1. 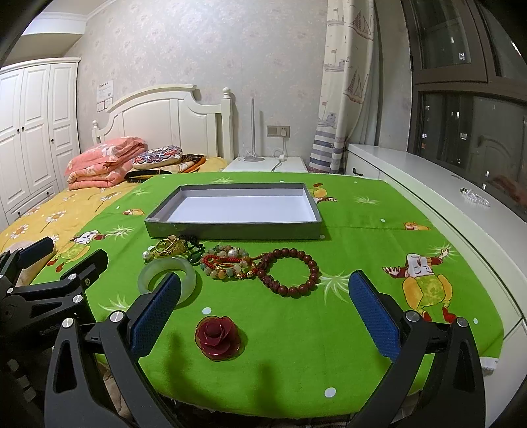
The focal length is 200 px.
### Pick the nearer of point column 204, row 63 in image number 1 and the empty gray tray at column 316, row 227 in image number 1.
The empty gray tray at column 316, row 227 in image number 1

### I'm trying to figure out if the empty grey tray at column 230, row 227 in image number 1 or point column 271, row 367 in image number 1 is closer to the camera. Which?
Point column 271, row 367 in image number 1

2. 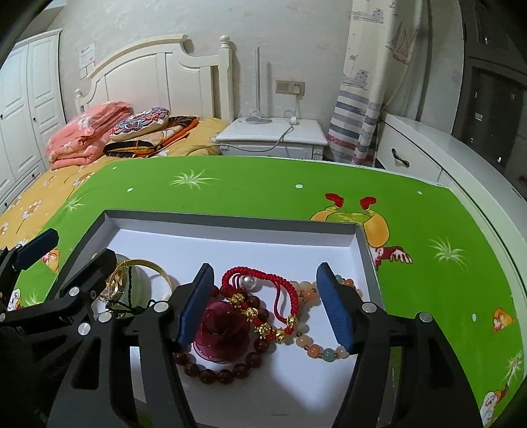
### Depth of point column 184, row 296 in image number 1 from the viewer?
Around 20.7cm

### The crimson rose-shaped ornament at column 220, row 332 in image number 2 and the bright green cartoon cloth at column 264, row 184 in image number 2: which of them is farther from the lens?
The bright green cartoon cloth

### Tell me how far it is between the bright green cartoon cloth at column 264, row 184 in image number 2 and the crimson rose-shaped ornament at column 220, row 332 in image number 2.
Around 20.9cm

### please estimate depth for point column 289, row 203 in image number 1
Around 42.1cm

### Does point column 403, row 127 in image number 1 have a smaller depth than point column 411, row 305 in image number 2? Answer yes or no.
No

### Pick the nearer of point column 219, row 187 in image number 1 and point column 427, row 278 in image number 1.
Point column 427, row 278 in image number 1

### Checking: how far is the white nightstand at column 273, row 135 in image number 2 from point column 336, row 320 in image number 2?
Around 92.6cm

